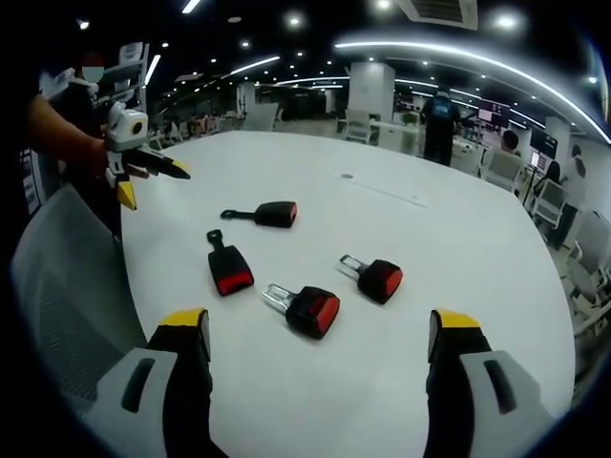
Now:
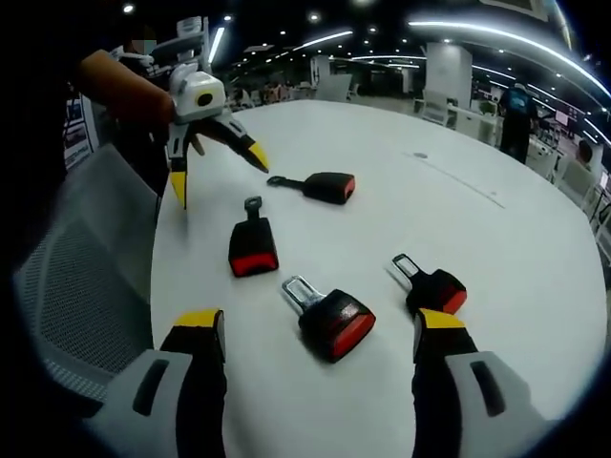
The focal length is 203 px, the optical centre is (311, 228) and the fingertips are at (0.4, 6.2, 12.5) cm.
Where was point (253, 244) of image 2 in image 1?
[230, 267]
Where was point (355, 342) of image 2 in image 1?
[330, 318]
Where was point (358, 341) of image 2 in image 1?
[332, 318]
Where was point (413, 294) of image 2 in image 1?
[361, 281]
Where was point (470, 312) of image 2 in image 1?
[410, 286]
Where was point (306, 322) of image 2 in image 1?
[291, 312]
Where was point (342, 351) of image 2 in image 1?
[323, 327]
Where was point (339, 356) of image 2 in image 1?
[322, 333]
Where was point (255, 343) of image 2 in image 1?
[254, 341]
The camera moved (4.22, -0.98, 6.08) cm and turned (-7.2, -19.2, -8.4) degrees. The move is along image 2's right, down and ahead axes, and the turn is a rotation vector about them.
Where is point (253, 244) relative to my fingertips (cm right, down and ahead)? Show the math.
Match in image 1: (230, 267)
Lens distortion: too large to triangulate
Depth by eye ~ 21.1 cm
Right of the camera ~ -6.2 cm
Down from the camera ~ 1.8 cm
Offset = (right, down, depth) - fingertips = (-6.2, 1.8, 21.1) - (0.4, 6.2, 12.5) = (-6.6, -4.4, 8.6) cm
Between the fingers? no
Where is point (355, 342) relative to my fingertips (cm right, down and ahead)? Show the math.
Match in image 1: (330, 318)
Lens distortion: too large to triangulate
Depth by eye ~ 13.9 cm
Right of the camera ~ 3.5 cm
Down from the camera ~ 9.0 cm
Offset = (right, down, depth) - fingertips = (3.5, 9.0, 13.9) - (0.4, 6.2, 12.5) = (3.1, 2.8, 1.4) cm
Between the fingers? no
